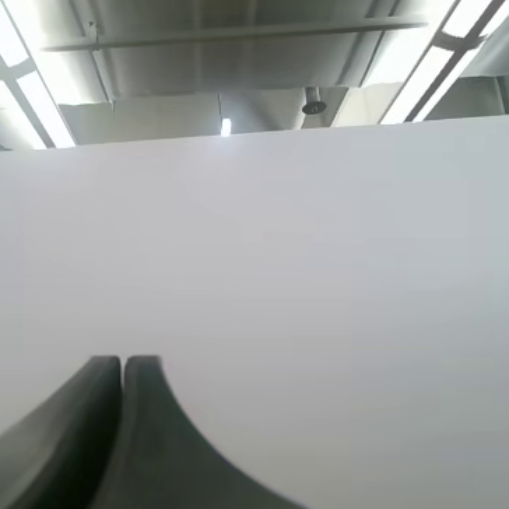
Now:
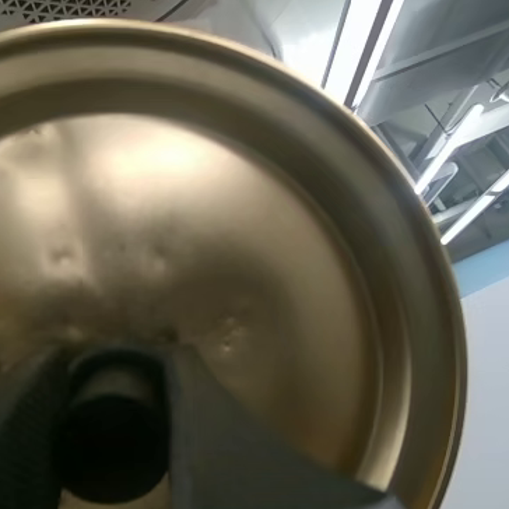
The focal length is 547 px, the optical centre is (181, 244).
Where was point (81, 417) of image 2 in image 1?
out of view
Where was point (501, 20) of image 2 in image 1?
out of view
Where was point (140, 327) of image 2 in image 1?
out of view
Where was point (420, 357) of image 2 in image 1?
out of view
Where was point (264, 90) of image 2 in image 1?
out of view
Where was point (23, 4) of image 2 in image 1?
out of view
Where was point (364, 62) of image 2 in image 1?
out of view
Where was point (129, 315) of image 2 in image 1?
out of view
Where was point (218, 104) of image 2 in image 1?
out of view
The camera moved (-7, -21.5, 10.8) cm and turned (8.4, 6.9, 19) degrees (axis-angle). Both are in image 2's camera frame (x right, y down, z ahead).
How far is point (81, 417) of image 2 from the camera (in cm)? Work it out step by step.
Match in image 1: out of view, so can't triangulate
Depth by eye ≈ 11.1 cm
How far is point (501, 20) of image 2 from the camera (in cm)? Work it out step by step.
Match in image 1: out of view, so can't triangulate
Depth by eye ≈ 228.1 cm
